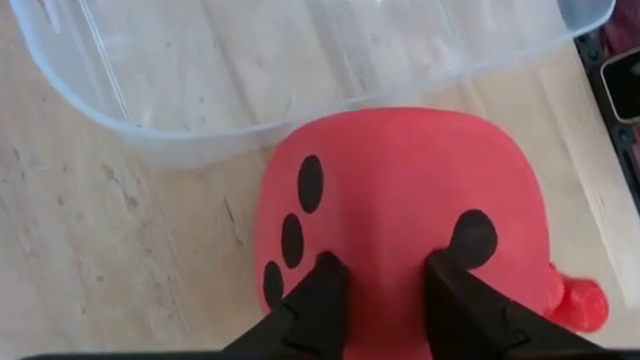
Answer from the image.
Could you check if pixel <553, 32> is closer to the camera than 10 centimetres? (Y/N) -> N
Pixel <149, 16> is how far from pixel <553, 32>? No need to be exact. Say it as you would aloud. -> twenty-four centimetres
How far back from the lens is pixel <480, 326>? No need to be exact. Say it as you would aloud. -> six centimetres
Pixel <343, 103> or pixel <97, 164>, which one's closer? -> pixel <97, 164>
